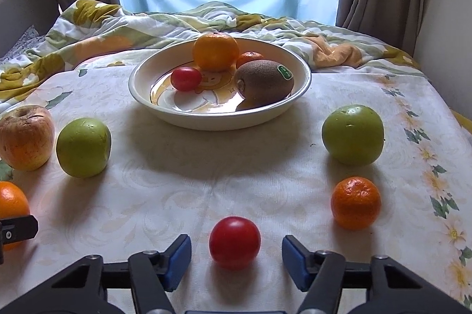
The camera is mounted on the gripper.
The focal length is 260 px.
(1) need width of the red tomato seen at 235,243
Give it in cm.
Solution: The red tomato seen at 235,243 is approximately 3.0 centimetres in width.
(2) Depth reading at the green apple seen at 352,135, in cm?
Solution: The picture puts the green apple seen at 352,135 at a depth of 18.5 centimetres.
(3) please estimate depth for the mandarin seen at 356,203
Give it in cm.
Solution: Looking through the camera, the mandarin seen at 356,203 is about 15.5 centimetres away.
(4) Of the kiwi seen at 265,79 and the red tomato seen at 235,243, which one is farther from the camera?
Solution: When the red tomato seen at 235,243 and the kiwi seen at 265,79 are compared by camera distance, the farther is the kiwi.
